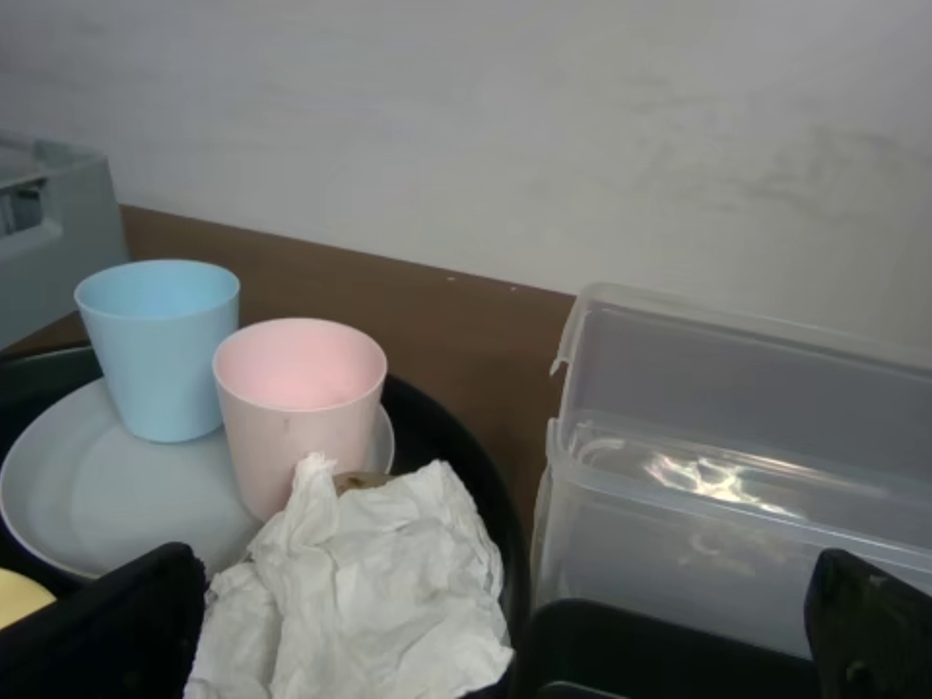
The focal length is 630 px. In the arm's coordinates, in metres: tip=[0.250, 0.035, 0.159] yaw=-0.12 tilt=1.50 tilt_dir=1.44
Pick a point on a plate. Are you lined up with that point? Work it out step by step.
Plate: pixel (107, 494)
Where the gripper would land, going straight down: below the image
Offset right in the image ≈ -0.178 m
Offset up in the image ≈ 0.175 m
Image right, in the arm's axes = (cos(yaw), sin(yaw)) = (cos(-0.12), sin(-0.12)) = (0.993, -0.120)
Image up, in the arm's axes = (-sin(yaw), cos(yaw)) = (0.120, 0.993)
Move = offset right × image right + offset up × image up = -0.178 × (0.993, -0.120) + 0.175 × (0.120, 0.993) = (-0.156, 0.195) m
Target = tip + move = (0.250, 0.035) + (-0.156, 0.195) = (0.094, 0.230) m
Distance to move = √((-0.156)² + 0.195²) = 0.250 m
Lined up (within 0.02 m)? 0.250 ≥ 0.02, so no
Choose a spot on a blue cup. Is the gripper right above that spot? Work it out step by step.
Blue cup: pixel (164, 389)
Where the gripper would land, going straight down: below the image
Offset right in the image ≈ -0.160 m
Offset up in the image ≈ 0.206 m
Image right, in the arm's axes = (cos(yaw), sin(yaw)) = (cos(-0.12), sin(-0.12)) = (0.993, -0.120)
Image up, in the arm's axes = (-sin(yaw), cos(yaw)) = (0.120, 0.993)
Move = offset right × image right + offset up × image up = -0.160 × (0.993, -0.120) + 0.206 × (0.120, 0.993) = (-0.134, 0.224) m
Target = tip + move = (0.250, 0.035) + (-0.134, 0.224) = (0.116, 0.259) m
Distance to move = √((-0.134)² + 0.224²) = 0.261 m
Lined up (within 0.02 m)? 0.261 ≥ 0.02, so no
